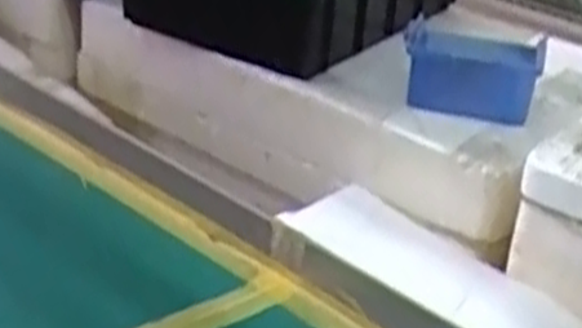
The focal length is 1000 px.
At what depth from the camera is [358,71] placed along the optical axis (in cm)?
77.0

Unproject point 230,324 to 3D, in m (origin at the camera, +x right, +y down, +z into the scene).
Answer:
(-0.035, 0.092, 0.578)

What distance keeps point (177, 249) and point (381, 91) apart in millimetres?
651

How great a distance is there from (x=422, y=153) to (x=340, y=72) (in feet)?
0.418

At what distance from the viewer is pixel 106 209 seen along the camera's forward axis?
1191 millimetres

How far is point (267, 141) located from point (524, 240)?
23.2cm

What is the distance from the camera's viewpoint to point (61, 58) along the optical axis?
0.965m

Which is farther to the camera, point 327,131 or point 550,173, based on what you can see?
point 327,131

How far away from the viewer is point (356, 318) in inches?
22.71

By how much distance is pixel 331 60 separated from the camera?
766 millimetres

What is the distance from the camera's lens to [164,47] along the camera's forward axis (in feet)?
2.658

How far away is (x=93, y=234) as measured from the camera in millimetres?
1256

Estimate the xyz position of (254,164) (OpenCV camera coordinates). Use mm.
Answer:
(-29, 0, 802)

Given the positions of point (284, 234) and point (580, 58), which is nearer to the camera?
point (284, 234)

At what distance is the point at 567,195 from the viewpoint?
598 millimetres

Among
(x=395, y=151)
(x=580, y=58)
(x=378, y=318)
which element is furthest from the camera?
(x=580, y=58)

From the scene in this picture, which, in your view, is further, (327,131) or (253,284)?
(327,131)

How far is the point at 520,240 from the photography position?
64.1 cm

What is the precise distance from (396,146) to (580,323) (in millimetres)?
164

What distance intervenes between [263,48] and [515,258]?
24.6 centimetres

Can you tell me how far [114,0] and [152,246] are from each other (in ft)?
1.724

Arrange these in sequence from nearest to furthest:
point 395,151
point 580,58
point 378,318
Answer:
point 378,318 → point 395,151 → point 580,58

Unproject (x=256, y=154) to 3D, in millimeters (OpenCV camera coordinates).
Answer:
(-28, -8, 796)
